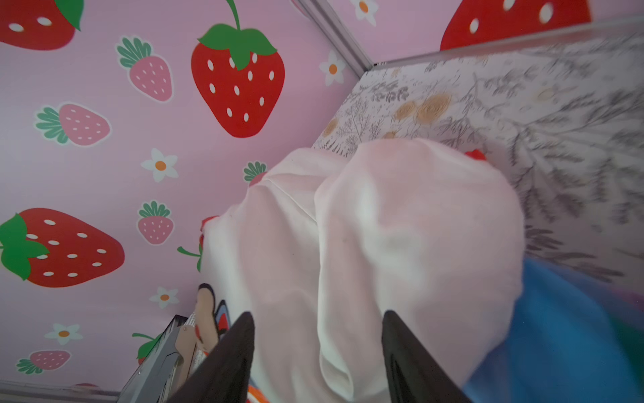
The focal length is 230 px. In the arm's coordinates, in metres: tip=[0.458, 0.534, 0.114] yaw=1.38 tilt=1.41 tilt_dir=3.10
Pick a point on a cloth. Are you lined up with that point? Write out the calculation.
Cloth: at (394, 228)
Where the gripper would land if lowered straight down: (358, 346)
Gap right in the image ~ 0.036 m
Gap up in the image ~ 0.044 m
Image right, in the arm's axes = (cos(yaw), sin(yaw)) = (cos(1.38), sin(1.38)) = (0.190, 0.982)
Image up, in the arm's axes = (-sin(yaw), cos(yaw)) = (-0.982, 0.190)
Move = gap right * image right + gap up * image up = 0.036 * (0.190, 0.982) + 0.044 * (-0.982, 0.190) = (-0.036, 0.044) m
Target = tip + move = (0.458, 0.534) + (-0.036, 0.044) = (0.422, 0.578) m
Length of the move = sqrt((-0.036)**2 + 0.044**2) = 0.057 m
Lined up (within 0.02 m)? 0.057 >= 0.02, so no
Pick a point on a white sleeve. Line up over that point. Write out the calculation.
White sleeve: at (419, 217)
Where the gripper would land if lowered straight down: (358, 346)
Gap right in the image ~ 0.050 m
Gap up in the image ~ 0.047 m
Image right, in the arm's axes = (cos(yaw), sin(yaw)) = (cos(1.38), sin(1.38)) = (0.190, 0.982)
Image up, in the arm's axes = (-sin(yaw), cos(yaw)) = (-0.982, 0.190)
Move = gap right * image right + gap up * image up = 0.050 * (0.190, 0.982) + 0.047 * (-0.982, 0.190) = (-0.037, 0.058) m
Target = tip + move = (0.458, 0.534) + (-0.037, 0.058) = (0.421, 0.592) m
Length of the move = sqrt((-0.037)**2 + 0.058**2) = 0.069 m
Lined up already (within 0.02 m)? 0.069 >= 0.02, so no
